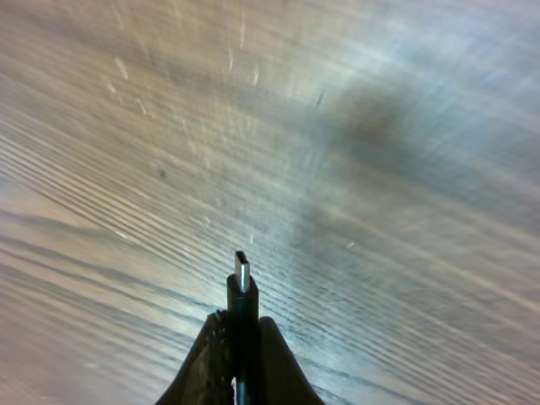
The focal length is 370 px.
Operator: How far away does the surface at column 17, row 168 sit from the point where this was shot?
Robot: 0.191 m
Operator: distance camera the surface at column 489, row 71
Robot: 0.131 m
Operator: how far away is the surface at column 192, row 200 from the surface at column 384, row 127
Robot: 0.088 m
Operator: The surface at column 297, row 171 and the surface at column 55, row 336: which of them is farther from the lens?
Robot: The surface at column 55, row 336
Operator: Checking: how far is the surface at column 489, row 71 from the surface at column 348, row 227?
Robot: 0.075 m
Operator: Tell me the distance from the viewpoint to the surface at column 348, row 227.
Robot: 0.153 m
